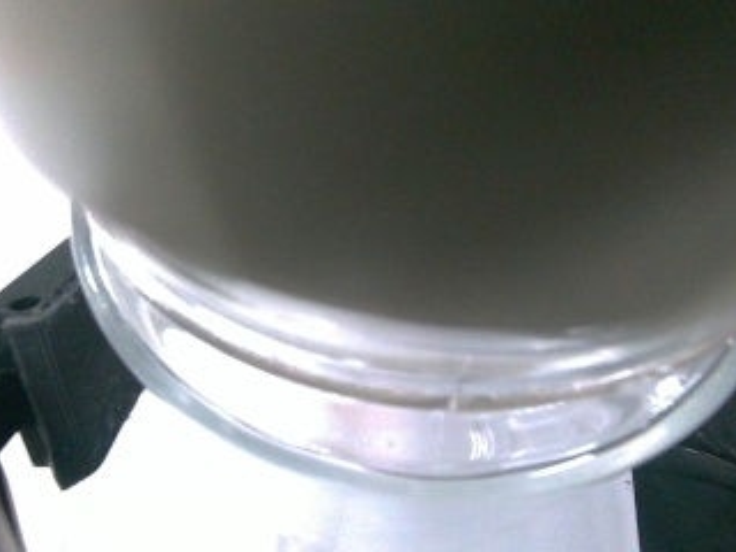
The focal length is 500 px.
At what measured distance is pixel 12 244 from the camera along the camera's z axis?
8.37 inches

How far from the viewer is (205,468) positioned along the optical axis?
0.174 meters

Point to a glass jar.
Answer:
(415, 403)

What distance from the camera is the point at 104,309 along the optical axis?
0.072m

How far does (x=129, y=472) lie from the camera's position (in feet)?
0.563

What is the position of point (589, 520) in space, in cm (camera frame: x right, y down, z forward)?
(7.6, 8.4, 17.1)

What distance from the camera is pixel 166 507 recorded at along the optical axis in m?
0.167

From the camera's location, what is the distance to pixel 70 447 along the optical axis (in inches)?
2.92

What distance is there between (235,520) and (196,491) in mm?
17

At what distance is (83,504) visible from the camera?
165 mm

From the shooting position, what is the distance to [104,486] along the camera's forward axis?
0.554ft

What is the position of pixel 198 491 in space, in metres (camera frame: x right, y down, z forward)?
(-0.058, 0.074, 0.170)
